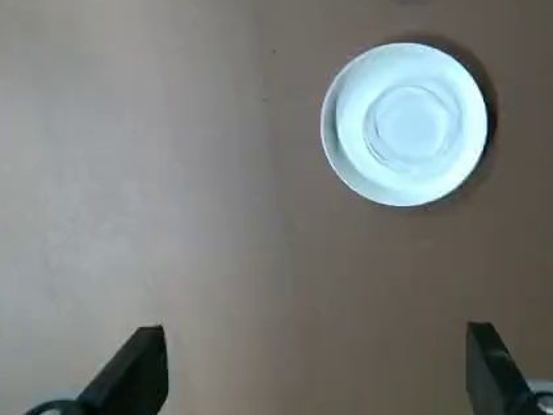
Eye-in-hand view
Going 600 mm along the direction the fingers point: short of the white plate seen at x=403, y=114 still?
no

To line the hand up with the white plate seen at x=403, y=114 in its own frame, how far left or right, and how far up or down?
right 7.0 cm, up 4.6 cm

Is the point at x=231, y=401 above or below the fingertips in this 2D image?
below

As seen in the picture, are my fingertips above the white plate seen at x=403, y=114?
no

